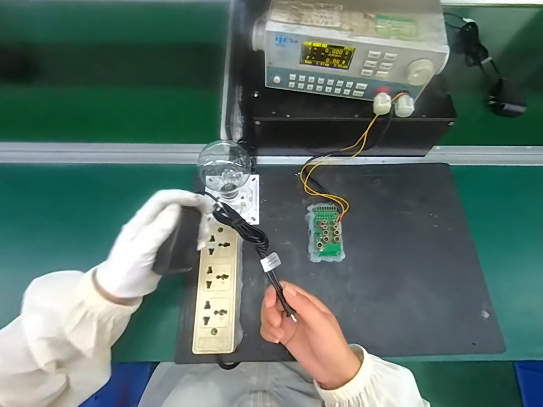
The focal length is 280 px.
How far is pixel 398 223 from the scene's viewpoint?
438mm

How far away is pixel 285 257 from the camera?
422 mm

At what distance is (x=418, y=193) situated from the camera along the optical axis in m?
0.464

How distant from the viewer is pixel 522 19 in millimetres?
822

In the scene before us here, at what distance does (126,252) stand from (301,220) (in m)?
0.253

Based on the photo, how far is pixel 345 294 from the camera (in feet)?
1.316

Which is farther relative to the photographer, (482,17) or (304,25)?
(482,17)

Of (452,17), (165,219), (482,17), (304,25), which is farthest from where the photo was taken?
(482,17)

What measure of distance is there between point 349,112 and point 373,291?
0.271m

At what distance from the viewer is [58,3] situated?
722 millimetres

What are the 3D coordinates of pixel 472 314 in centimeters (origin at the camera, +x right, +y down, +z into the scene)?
(28.5, 15.6, 38.9)

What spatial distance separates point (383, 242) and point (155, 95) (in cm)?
91.6

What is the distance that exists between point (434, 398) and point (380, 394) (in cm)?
106.2

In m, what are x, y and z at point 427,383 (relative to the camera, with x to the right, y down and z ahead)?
(0.618, 0.710, 1.095)

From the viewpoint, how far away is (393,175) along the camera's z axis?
0.481m

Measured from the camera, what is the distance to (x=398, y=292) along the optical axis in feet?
1.315

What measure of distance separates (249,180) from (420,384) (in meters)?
1.179

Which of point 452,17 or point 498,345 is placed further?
point 452,17

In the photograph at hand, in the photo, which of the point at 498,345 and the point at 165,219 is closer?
the point at 165,219

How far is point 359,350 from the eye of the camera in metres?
0.338

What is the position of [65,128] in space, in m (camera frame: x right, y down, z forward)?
(-0.621, -0.228, 0.849)

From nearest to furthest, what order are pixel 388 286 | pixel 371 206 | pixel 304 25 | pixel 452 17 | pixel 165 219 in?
1. pixel 165 219
2. pixel 304 25
3. pixel 388 286
4. pixel 371 206
5. pixel 452 17

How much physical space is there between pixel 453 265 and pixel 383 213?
12.3cm
